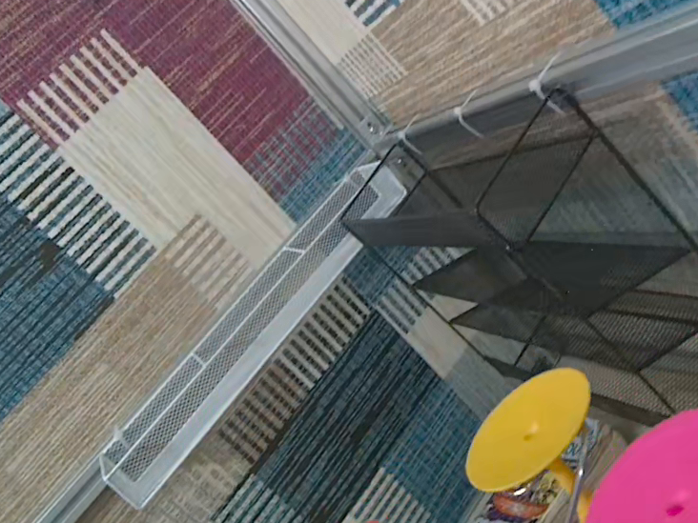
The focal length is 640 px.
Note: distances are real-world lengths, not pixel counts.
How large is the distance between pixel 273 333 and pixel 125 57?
355 mm

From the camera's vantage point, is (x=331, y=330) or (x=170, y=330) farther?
(x=331, y=330)

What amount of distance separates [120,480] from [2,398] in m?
0.158

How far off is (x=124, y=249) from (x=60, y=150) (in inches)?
4.94

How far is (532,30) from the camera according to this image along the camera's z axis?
1.786 ft

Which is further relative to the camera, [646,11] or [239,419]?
[239,419]

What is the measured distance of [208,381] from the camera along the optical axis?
0.776 meters

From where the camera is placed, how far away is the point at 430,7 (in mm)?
609

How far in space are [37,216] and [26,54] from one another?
17.1 centimetres

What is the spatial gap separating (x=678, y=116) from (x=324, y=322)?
505 mm

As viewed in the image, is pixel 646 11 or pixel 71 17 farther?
pixel 71 17

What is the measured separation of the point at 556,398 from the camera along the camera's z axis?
1.083 feet

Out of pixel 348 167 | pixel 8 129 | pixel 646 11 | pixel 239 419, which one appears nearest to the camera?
pixel 646 11

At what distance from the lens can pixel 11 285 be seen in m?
0.741

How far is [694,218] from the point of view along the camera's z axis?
0.588 meters

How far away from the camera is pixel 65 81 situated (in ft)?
2.484

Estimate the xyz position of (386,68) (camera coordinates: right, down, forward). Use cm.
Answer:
(4.7, -21.5, 75.1)

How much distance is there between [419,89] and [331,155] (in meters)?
0.180

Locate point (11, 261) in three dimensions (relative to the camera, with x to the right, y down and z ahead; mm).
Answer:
(-370, -2, 741)

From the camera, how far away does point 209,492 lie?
0.817 meters

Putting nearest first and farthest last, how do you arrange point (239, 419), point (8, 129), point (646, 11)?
point (646, 11), point (8, 129), point (239, 419)

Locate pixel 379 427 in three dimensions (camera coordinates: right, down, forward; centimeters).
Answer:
(4.5, 21.1, 89.5)

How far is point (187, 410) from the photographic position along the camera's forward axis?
2.510 ft
